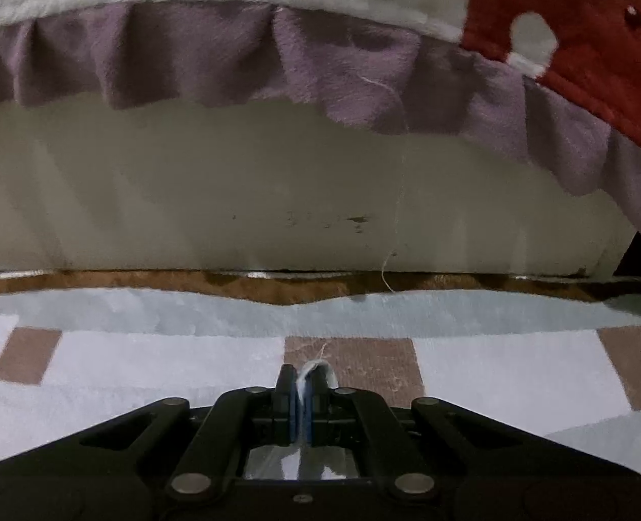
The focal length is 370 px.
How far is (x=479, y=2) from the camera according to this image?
0.405ft

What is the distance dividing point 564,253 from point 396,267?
123mm

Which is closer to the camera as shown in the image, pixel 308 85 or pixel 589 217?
pixel 308 85

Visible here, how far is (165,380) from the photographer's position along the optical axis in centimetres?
16.8

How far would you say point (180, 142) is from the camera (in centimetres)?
17.2

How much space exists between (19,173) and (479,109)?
0.257 m

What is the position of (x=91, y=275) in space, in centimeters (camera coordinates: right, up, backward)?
(-15.4, -0.8, -22.1)

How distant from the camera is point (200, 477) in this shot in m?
0.054

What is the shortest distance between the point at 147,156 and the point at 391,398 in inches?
6.75

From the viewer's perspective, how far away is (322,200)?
19.8cm

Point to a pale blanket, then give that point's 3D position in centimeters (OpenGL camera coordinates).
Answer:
[154, 367], at (-8.4, -5.4, -17.3)

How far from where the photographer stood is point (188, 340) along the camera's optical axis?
0.188m

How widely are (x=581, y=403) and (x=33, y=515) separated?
0.754 feet

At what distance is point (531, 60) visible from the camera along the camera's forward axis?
0.137 metres

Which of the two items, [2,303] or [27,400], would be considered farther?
[2,303]

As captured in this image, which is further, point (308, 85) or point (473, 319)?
point (473, 319)

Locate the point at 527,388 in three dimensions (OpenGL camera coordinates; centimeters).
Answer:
(11.1, -6.5, -17.0)

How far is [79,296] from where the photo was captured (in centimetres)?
20.8
